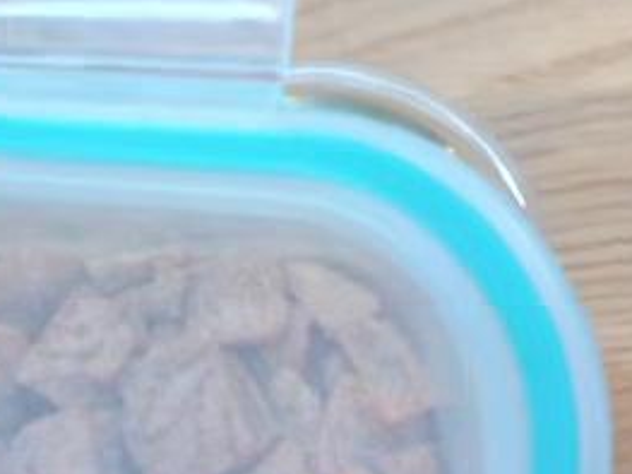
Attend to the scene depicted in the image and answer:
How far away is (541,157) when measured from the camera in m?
0.259

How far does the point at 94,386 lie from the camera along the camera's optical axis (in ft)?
0.803

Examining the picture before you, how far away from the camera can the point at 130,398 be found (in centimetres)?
24.3

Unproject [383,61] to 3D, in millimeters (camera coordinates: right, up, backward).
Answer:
(12, 32, -265)

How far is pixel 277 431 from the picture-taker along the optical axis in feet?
0.788

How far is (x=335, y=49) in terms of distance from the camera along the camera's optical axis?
0.873ft

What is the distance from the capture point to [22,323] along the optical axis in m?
0.250

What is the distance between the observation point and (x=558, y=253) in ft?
0.840

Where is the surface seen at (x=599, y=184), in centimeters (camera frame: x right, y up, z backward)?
(5.1, 0.9, -25.8)

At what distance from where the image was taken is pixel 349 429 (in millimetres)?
239

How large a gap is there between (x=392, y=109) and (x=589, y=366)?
2.29 inches

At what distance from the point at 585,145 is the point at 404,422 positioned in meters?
0.061

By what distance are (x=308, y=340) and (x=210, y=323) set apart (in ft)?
0.056

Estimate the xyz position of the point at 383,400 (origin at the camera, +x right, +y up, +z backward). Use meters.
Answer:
(0.011, -0.027, -0.240)

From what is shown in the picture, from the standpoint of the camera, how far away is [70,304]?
0.818ft
